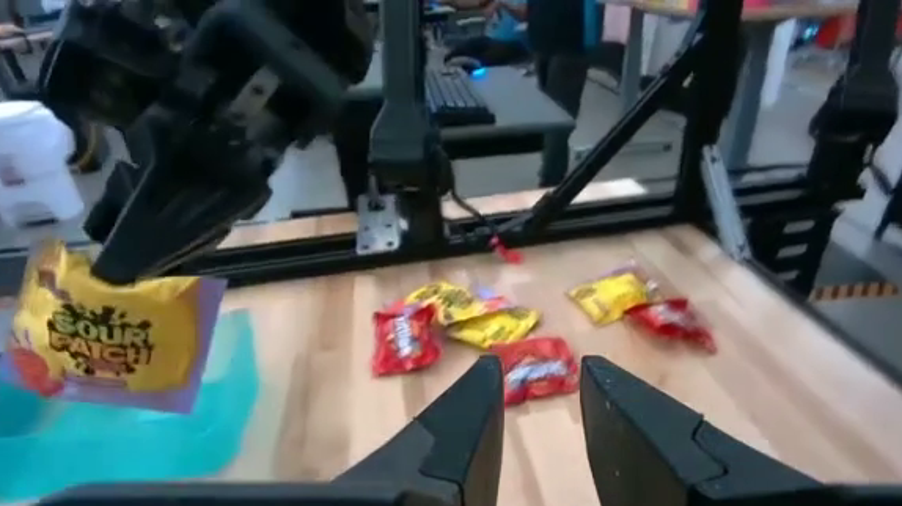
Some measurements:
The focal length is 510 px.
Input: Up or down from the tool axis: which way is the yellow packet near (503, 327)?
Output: down
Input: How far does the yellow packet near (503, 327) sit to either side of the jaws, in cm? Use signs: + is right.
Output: -0.4
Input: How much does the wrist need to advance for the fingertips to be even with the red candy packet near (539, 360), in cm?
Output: 30.9
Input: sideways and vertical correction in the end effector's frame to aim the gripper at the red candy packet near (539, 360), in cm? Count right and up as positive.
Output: 2.7, -16.1
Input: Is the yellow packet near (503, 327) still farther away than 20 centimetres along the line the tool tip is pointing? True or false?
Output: true
